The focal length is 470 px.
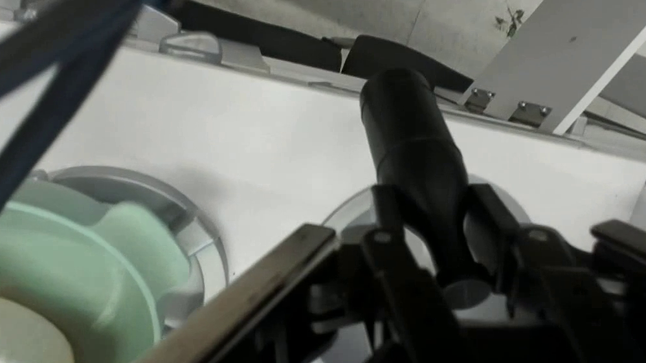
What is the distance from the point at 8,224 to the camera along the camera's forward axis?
0.213 m

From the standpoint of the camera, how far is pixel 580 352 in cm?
7.8

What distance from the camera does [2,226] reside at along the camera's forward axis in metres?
0.214

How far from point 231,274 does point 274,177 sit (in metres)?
0.061

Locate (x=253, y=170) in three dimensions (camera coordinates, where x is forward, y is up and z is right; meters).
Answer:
(0.256, 0.006, -0.037)

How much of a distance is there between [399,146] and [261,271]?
79 mm

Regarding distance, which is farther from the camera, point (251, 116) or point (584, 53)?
point (584, 53)

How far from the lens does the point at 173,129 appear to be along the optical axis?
0.244m

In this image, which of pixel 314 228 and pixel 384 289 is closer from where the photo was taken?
pixel 384 289

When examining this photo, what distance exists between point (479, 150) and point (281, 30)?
442 millimetres

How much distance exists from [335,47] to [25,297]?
0.535 m

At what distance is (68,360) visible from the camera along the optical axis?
226mm

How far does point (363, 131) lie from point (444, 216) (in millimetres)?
117

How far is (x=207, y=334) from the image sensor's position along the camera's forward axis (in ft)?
0.303

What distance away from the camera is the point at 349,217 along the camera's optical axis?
268 mm

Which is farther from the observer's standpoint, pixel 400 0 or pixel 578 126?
pixel 400 0

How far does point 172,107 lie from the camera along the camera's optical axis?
0.241 metres

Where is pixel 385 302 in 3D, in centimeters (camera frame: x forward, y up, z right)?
(9.8, -2.5, 1.3)

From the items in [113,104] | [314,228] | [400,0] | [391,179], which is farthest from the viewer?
[400,0]

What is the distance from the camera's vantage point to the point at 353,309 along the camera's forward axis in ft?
0.386

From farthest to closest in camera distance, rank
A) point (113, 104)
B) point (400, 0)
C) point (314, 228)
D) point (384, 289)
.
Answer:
point (400, 0)
point (113, 104)
point (314, 228)
point (384, 289)

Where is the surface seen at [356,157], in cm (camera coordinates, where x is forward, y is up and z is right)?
(26.3, 1.3, 1.9)

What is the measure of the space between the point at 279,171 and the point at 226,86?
0.170ft
